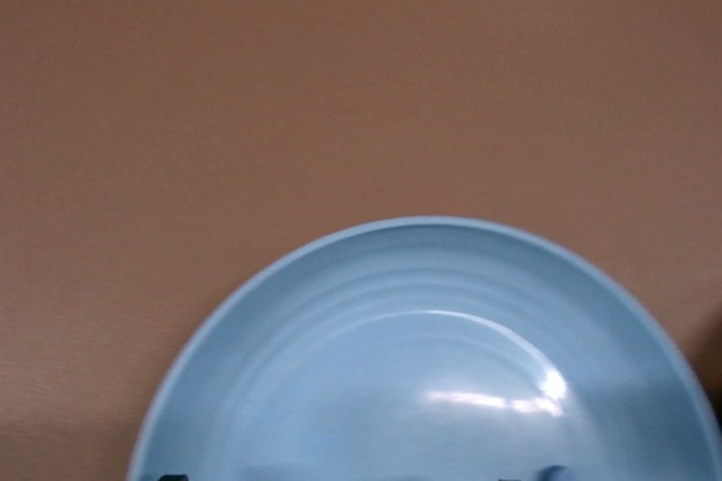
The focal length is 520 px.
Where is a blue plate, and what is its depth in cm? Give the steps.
Location: (413, 362)
Edges: (132, 467), (694, 381)
Size in pixels = sqrt((694 - 132)^2 + (467 - 381)^2) = 569 px
Physical size ≈ 19.6 cm
Distance = focal length * physical size / size in pixels = 520 * 19.6 / 569 = 17.9 cm
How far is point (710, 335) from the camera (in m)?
0.22
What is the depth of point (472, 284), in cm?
18.9
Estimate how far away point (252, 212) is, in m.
0.20
